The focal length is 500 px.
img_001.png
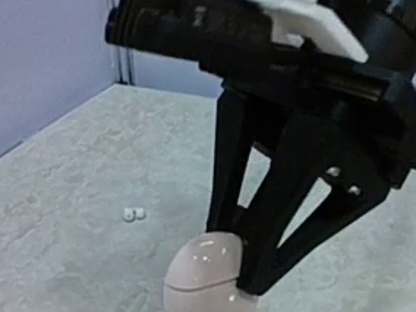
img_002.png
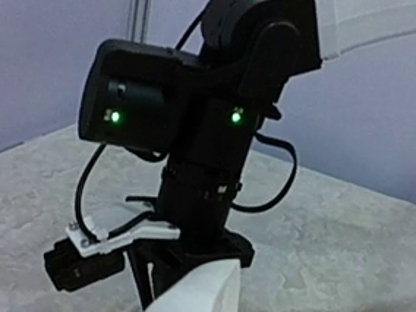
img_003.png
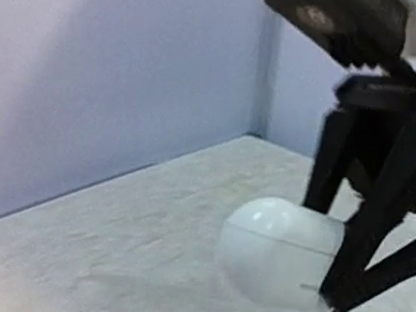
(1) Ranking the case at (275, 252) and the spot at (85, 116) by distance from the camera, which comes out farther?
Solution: spot at (85, 116)
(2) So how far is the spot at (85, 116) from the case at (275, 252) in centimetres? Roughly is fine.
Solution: 66
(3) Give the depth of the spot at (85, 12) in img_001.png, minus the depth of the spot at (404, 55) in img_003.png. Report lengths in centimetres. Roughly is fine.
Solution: 74
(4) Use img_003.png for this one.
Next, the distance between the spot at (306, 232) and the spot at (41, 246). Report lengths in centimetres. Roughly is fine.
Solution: 53
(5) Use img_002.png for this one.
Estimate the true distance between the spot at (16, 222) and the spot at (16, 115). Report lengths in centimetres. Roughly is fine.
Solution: 27
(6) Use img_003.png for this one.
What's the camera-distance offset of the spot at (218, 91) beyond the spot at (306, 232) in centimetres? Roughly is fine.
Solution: 83
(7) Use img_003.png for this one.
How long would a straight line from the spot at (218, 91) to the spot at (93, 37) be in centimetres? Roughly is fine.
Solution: 33
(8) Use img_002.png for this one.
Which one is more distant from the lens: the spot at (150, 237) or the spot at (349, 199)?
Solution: spot at (349, 199)
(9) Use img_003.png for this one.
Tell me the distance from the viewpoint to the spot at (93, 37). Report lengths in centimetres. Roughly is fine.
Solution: 75
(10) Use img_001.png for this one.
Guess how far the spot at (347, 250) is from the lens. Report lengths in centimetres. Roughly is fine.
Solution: 53
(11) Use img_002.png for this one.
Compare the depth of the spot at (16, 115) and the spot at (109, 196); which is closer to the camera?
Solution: spot at (109, 196)
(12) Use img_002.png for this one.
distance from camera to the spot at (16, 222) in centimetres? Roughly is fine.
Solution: 60
